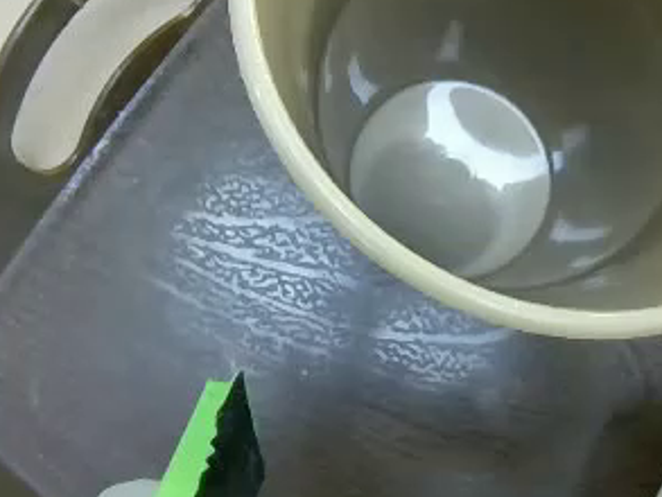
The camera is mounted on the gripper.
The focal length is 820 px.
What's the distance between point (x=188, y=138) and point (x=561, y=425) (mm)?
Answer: 147 millimeters
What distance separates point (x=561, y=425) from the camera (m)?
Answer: 0.245 meters
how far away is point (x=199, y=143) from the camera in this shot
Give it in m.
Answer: 0.254 meters
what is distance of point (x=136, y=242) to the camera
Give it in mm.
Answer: 253 millimeters
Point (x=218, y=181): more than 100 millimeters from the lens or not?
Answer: yes
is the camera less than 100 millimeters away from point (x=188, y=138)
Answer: no
